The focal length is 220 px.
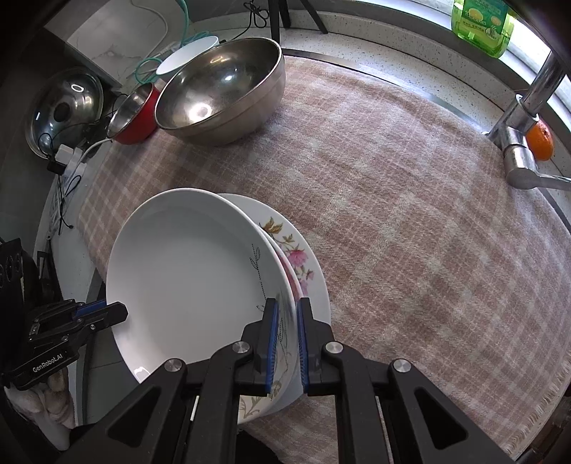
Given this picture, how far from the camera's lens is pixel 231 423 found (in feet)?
0.148

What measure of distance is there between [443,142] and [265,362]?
0.793 feet

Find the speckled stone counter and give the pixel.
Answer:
[403,53]

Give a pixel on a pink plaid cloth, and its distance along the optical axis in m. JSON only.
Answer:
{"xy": [410, 221], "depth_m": 0.164}

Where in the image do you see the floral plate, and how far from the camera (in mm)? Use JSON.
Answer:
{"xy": [303, 264], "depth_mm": 156}

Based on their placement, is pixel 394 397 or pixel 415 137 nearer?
pixel 394 397

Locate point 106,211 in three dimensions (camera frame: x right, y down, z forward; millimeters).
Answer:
(-304, -61, 277)

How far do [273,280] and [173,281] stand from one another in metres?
0.091

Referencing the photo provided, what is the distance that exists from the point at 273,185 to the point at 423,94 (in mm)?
255

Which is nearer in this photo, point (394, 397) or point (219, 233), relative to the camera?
point (394, 397)

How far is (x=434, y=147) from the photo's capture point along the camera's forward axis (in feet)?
0.544

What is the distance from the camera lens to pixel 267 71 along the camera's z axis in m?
0.164

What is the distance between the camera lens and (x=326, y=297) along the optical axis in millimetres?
149

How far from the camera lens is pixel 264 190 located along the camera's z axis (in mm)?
200

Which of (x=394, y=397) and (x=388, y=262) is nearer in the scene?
(x=394, y=397)

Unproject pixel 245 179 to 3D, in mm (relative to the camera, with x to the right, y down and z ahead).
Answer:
(-41, -67, 207)

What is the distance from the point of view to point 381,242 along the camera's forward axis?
16.9 cm

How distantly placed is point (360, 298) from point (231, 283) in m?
0.100

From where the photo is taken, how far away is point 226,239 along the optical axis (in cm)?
14.5

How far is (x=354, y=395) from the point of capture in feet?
0.174
